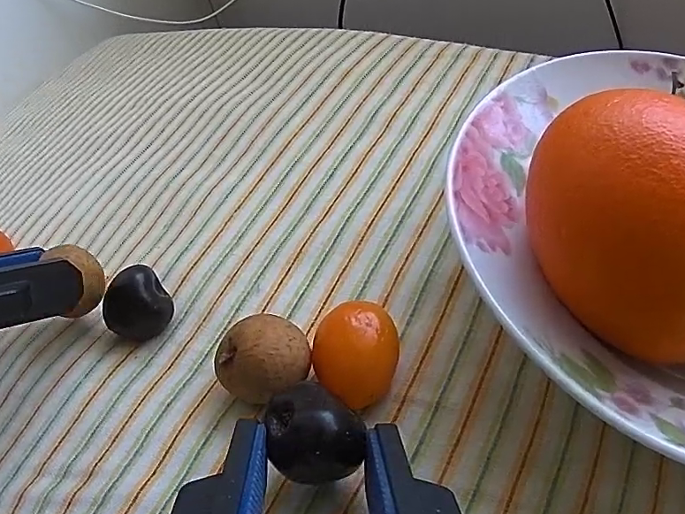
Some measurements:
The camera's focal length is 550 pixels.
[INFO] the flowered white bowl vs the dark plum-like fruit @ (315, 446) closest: the dark plum-like fruit
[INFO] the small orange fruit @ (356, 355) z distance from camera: 14.1 centimeters
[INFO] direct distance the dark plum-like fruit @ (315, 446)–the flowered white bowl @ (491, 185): 9.5 centimeters
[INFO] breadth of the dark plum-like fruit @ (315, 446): 2.6 centimeters
